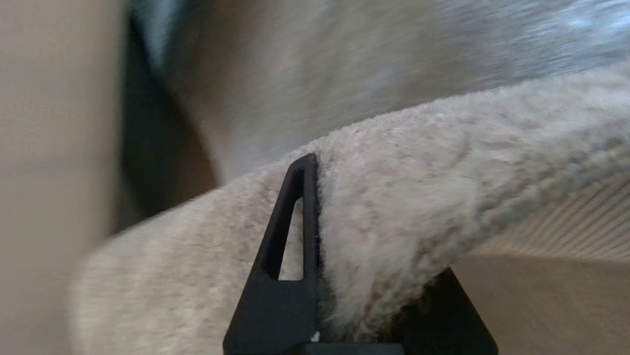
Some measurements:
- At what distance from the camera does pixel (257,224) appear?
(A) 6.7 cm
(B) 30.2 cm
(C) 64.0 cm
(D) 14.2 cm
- D
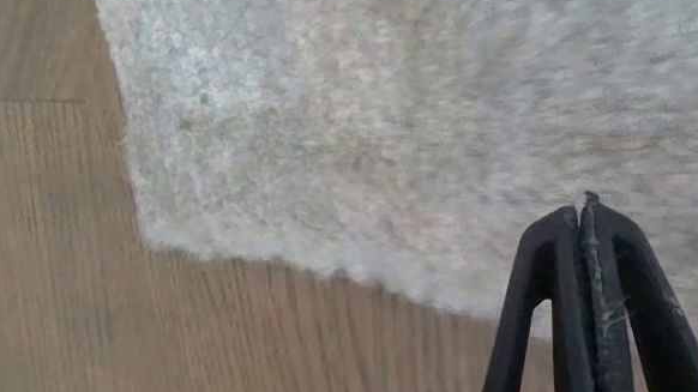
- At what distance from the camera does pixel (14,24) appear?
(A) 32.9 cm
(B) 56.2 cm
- A
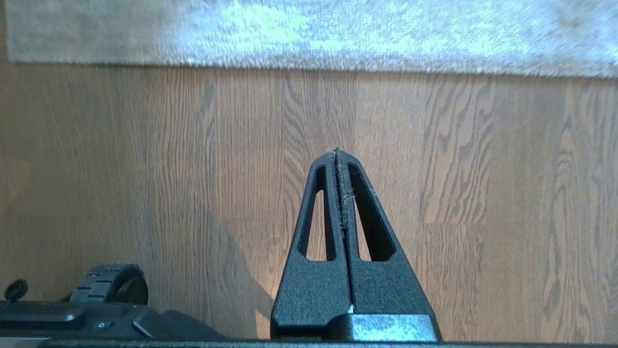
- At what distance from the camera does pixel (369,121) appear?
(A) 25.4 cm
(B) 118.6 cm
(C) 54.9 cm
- C
